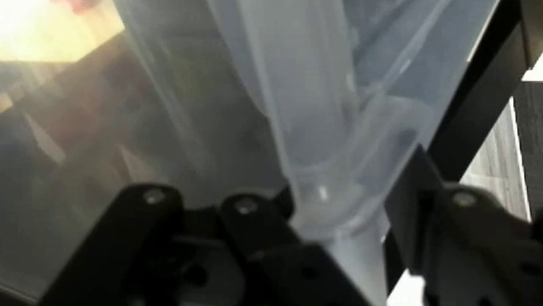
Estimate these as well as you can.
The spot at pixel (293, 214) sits 13 centimeters from the camera.
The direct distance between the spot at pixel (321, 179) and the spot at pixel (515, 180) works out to 163 centimeters.
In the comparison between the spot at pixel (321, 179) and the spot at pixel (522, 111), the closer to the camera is the spot at pixel (321, 179).
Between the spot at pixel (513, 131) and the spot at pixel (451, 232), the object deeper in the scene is the spot at pixel (513, 131).
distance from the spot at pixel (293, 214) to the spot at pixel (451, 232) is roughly 3 centimeters
